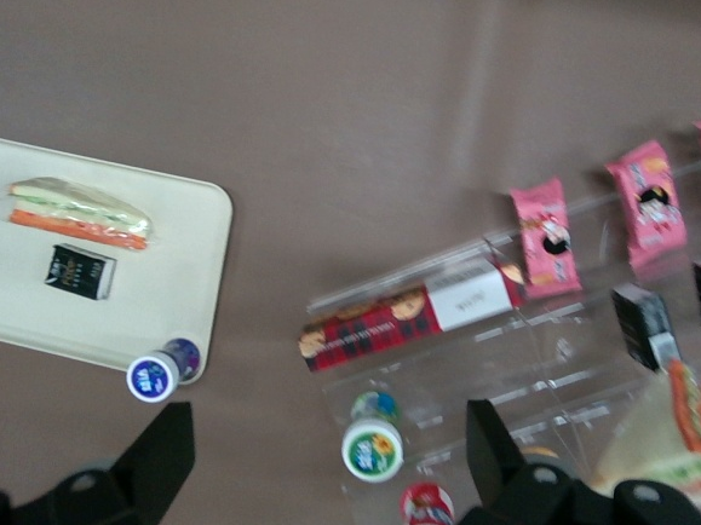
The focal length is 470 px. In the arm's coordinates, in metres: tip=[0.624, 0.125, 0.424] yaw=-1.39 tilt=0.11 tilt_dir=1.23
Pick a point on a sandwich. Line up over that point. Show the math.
Sandwich: at (684, 432)
Going straight down, the gripper lands at: (390, 261)
Error right in the picture ≈ 0.225 m
Error up in the picture ≈ -0.103 m
Picture right, in the arm's axes = (cos(yaw), sin(yaw)) = (cos(-1.39), sin(-1.39)) = (0.180, -0.984)
Picture up, in the arm's axes = (-sin(yaw), cos(yaw)) = (0.984, 0.180)
Move = error right · picture right + error up · picture up = 0.225 · (0.180, -0.984) + (-0.103) · (0.984, 0.180) = (-0.061, -0.240) m
New position = tip + move = (0.624, 0.125) + (-0.061, -0.240) = (0.563, -0.115) m
Length of the move = √((-0.061)² + (-0.240)²) = 0.248 m
Already lined up (within 0.02 m)? 0.248 ≥ 0.02, so no
